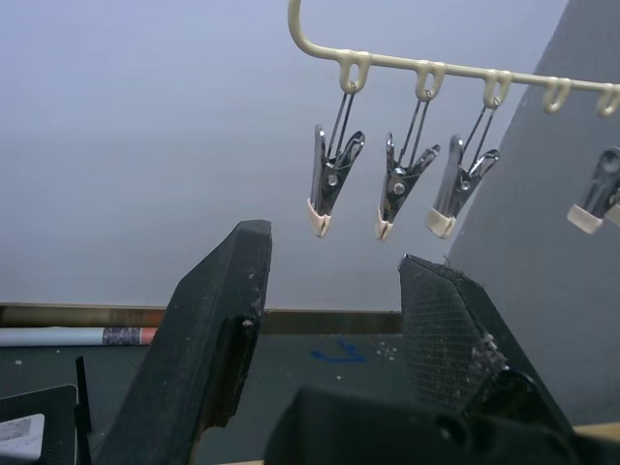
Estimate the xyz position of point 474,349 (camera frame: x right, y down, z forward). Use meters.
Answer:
(0.030, 0.021, 0.068)

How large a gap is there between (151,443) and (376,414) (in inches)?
1.47

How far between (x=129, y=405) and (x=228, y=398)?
0.76 inches

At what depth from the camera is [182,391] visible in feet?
0.24

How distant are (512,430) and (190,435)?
0.05 metres

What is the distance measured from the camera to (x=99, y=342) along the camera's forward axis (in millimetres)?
826

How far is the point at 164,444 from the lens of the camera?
66 millimetres

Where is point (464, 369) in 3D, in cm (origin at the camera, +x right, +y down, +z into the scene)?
(2.8, 2.5, 7.0)

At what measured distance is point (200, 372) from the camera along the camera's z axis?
2.82 inches

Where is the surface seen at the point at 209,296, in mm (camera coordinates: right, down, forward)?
(-19, 12, 71)

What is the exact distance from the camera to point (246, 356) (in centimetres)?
7.2

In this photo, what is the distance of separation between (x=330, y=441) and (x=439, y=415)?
1.7cm

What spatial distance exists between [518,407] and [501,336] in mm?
12

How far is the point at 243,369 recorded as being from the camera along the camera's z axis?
0.07m

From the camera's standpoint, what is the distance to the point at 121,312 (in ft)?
2.83

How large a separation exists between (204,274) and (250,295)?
0.53 inches

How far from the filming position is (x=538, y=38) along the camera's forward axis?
2.392 ft

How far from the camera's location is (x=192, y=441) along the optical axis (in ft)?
0.22
